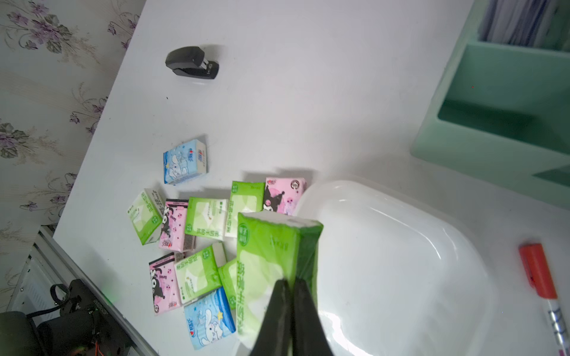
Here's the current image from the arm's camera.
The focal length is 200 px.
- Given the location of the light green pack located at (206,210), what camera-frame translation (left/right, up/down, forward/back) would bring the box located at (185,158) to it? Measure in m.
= right 0.048; down 0.071; back 0.035
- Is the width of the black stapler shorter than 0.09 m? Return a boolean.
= True
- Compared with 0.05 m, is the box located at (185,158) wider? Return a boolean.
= True
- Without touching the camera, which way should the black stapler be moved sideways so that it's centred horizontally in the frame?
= right
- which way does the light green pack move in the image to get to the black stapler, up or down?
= up
